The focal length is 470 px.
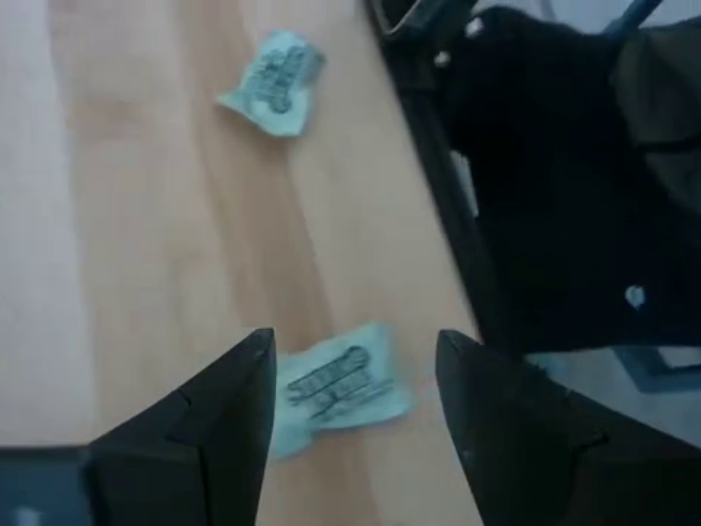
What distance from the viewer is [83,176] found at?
0.15m

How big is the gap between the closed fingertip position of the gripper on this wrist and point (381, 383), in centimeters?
5.2

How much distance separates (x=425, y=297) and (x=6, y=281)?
142 mm

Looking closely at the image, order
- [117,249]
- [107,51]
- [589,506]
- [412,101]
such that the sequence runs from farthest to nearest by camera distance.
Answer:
1. [412,101]
2. [107,51]
3. [117,249]
4. [589,506]

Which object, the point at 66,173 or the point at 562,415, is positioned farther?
the point at 66,173

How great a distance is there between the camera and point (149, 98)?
165 millimetres

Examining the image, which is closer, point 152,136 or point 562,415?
point 562,415

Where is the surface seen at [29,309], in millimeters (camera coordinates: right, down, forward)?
(-91, 13, 126)

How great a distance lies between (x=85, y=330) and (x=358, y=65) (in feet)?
0.53

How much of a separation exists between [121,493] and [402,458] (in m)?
0.14

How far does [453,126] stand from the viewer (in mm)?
226

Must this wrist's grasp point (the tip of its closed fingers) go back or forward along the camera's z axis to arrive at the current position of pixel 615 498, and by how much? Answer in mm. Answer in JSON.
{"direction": "back", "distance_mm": 55}

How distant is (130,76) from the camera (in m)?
0.17

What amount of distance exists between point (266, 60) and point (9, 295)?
0.411ft

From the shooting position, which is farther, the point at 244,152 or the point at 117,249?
the point at 244,152

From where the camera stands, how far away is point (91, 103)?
0.15m

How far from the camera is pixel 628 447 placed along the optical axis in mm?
59

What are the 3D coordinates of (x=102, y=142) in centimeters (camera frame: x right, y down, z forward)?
(-8.3, -4.0, 15.2)

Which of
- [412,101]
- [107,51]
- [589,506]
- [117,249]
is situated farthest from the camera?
[412,101]

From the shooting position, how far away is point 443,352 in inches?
4.09

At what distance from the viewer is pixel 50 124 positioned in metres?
0.15

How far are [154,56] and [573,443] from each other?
18.1 centimetres

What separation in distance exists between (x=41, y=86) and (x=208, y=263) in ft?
0.27

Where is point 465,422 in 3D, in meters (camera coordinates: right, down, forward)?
(0.022, 0.031, 0.092)

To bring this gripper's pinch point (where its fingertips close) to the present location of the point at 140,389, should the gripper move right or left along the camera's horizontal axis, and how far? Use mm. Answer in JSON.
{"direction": "left", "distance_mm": 63}

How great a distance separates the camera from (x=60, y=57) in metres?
0.16

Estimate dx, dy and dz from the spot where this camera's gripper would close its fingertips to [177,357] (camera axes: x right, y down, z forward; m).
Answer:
(-0.055, 0.009, 0.030)
